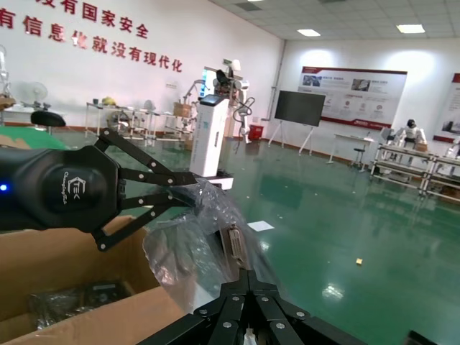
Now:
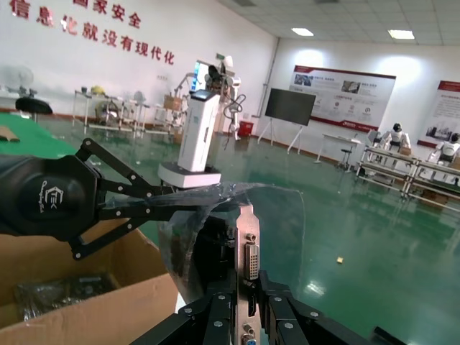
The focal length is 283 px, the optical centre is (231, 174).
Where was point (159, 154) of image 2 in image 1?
[170, 161]
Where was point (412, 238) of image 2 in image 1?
[433, 237]
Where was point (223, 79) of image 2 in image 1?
[232, 83]
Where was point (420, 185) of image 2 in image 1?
[439, 181]
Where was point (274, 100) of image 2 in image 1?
[283, 102]
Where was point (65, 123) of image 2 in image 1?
[78, 134]
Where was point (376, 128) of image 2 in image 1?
[389, 125]
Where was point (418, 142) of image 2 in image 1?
[434, 138]
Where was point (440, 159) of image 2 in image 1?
[458, 153]
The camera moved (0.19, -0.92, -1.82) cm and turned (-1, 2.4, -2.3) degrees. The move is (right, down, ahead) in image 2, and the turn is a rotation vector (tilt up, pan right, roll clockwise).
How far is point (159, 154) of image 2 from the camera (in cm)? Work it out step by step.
Same point in image 1: (170, 161)
Lens distortion: small
Corrected for the turn = (170, 161) rotated by (1, -2.4, 2.3) degrees = (158, 153)
Parallax in x = 158 - 159 = -1 px, too small to triangulate
Depth ≈ 473.6 cm
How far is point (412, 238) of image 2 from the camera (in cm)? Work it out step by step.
Same point in image 1: (433, 237)
Lens distortion: small
Corrected for the turn = (433, 237) rotated by (1, -2.4, 2.3) degrees = (412, 238)
Parallax in x = 412 - 412 = 0 px, too small to triangulate
Depth ≈ 335.5 cm
